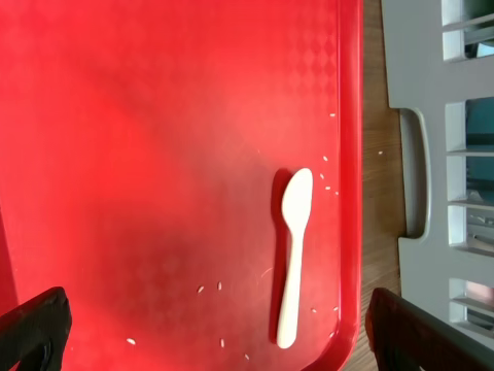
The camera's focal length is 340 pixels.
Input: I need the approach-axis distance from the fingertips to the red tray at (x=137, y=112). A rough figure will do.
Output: 0.13 meters more.
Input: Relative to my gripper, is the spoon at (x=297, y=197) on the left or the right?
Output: Right, that's it.
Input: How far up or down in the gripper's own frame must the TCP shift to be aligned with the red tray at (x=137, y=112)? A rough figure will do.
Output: Shift 0.02 meters up.
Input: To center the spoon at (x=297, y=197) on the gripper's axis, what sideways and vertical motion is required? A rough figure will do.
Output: Shift 0.06 meters right and 0.06 meters down.
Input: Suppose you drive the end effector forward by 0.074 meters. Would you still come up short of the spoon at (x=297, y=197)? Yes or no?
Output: yes
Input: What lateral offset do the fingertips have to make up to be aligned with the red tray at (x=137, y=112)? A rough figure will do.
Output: Something like 0.05 meters left.
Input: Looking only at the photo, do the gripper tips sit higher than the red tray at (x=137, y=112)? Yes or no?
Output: No.
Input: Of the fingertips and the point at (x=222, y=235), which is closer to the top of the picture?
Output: The point at (x=222, y=235) is nearer the top of the picture than the fingertips.
